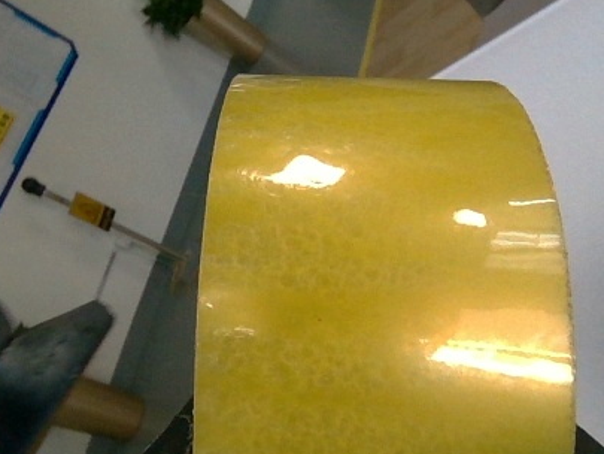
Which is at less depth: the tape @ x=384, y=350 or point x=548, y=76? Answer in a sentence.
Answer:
Looking at the tape @ x=384, y=350 and point x=548, y=76, the camera sits closer to the tape @ x=384, y=350.
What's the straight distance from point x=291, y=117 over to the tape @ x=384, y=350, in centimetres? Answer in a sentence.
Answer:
Between point x=291, y=117 and the tape @ x=384, y=350, the distance is 3.6 cm.
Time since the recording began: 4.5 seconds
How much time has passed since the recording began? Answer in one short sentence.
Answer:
4.5 seconds have passed since the recording began.
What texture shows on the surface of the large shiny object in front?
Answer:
Mottled, with bubble-like patches
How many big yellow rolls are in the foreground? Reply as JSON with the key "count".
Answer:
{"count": 1}
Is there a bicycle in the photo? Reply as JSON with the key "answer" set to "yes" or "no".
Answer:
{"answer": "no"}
